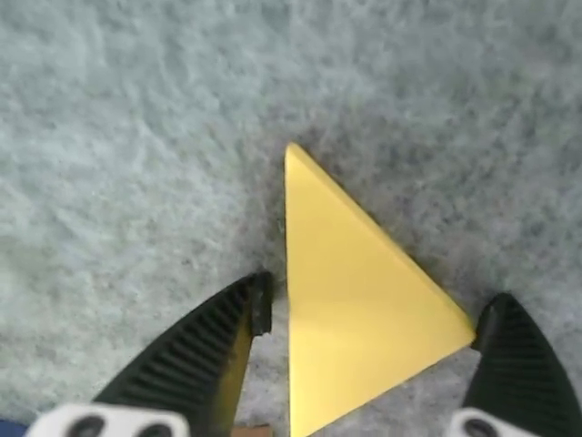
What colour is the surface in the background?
Mottled grey

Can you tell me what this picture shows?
A gripper with two black ridged fingers is positioned around a yellow triangular piece on a mottled grey surface.

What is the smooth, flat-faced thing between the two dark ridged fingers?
It is a yellow triangular block.

Of point (46, 352) and point (58, 126), which lies nearer to the camera?
Point (58, 126).

Which is the more distant of point (392, 392) and point (473, 116)?
Point (392, 392).

Guess how far the yellow triangle located at (350, 300) is from the lens. Use metres. No need to be exact.
Roughly 0.11 m.

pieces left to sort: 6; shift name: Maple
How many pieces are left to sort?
6 pieces

In this picture, how far from the camera is point (192, 207) in metres? No need to be exact.
Roughly 0.11 m.

